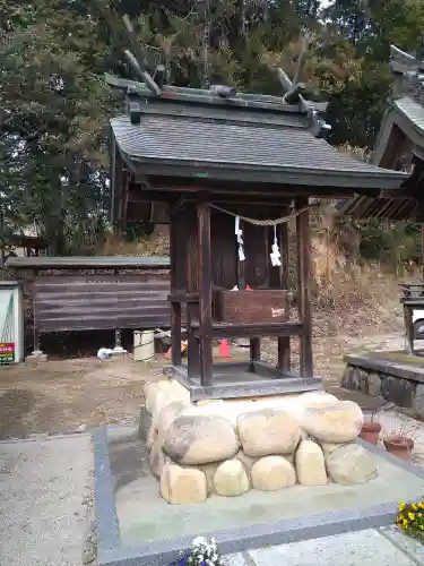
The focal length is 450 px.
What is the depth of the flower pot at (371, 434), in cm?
564.5
